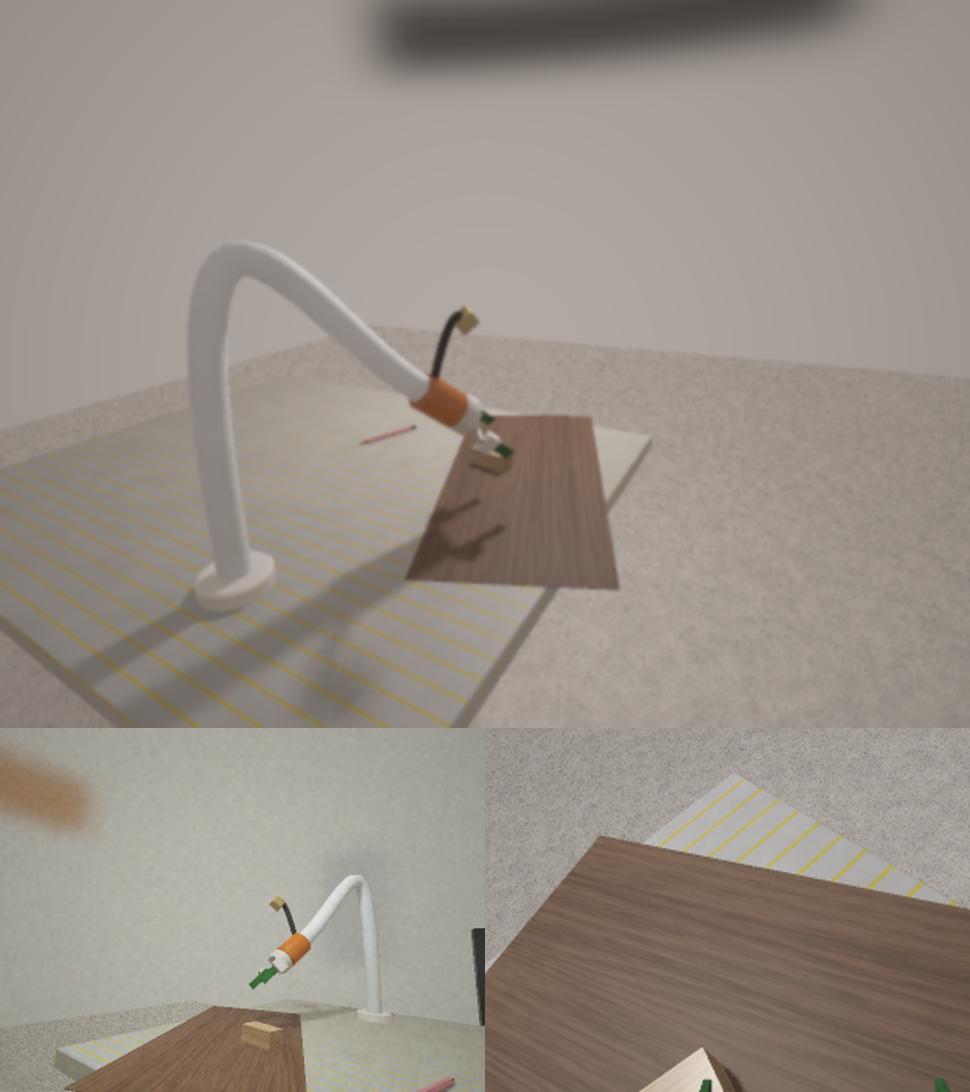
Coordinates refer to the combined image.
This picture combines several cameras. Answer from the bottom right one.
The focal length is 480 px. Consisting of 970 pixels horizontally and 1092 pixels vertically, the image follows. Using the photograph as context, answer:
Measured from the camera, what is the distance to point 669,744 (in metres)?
2.420

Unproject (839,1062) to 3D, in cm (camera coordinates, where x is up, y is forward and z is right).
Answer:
(-8.9, 28.4, 6.6)

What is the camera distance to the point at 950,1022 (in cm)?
27.0

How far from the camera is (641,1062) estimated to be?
33.5cm

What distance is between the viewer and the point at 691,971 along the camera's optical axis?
0.362 meters

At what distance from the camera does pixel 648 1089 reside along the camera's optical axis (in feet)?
0.945

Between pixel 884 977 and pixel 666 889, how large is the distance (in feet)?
0.669

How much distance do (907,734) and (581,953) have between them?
5.965 feet

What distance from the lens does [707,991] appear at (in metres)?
0.346

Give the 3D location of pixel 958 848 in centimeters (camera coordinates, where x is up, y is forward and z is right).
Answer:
(19.2, 143.5, 73.8)

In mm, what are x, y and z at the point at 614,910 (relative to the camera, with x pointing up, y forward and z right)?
(0, 429, -96)

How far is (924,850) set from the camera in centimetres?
148.1

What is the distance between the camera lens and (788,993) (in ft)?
1.053

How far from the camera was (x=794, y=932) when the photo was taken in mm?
346
